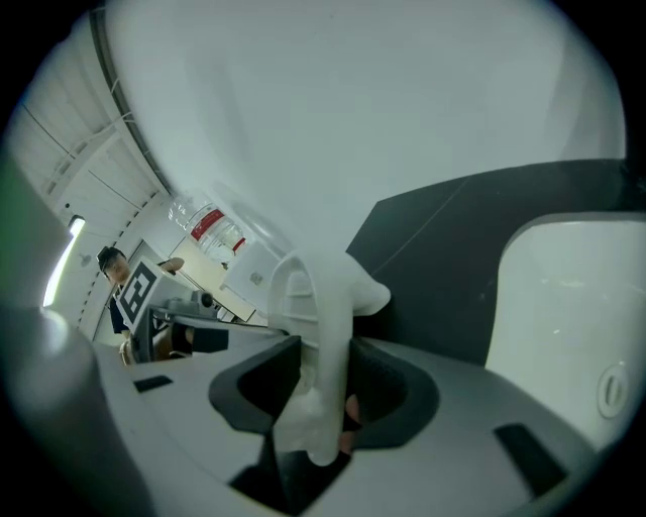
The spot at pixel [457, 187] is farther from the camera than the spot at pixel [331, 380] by 6.2cm.
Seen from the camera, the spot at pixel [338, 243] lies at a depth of 48.5cm.
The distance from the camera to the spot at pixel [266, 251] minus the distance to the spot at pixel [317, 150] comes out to 52.6cm.
